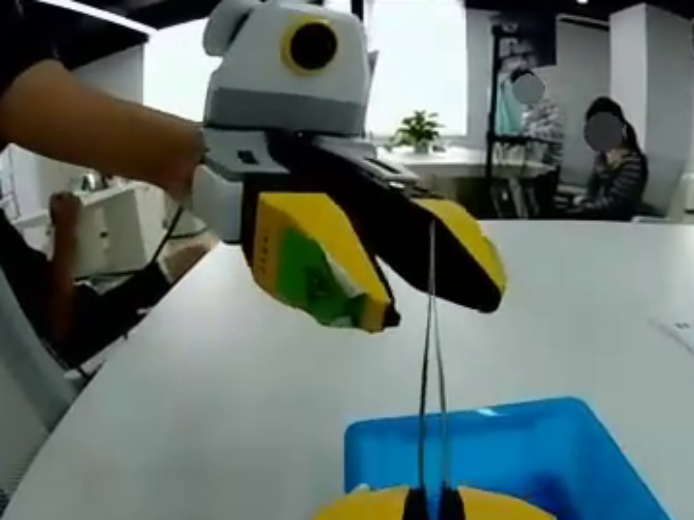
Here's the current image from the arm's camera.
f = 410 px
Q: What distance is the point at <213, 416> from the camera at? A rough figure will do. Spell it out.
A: Twenty-seven centimetres.
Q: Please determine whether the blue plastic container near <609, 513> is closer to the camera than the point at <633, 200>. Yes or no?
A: Yes.
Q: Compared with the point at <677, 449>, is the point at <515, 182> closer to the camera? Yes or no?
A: No.
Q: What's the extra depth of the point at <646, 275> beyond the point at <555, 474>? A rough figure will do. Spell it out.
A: Twenty-eight centimetres.
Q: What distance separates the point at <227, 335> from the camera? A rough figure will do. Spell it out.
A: Thirty-nine centimetres.
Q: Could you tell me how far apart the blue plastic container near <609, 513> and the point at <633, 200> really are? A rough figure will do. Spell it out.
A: Two hundred four centimetres.
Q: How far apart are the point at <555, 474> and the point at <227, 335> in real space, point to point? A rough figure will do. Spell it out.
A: Thirty-two centimetres.
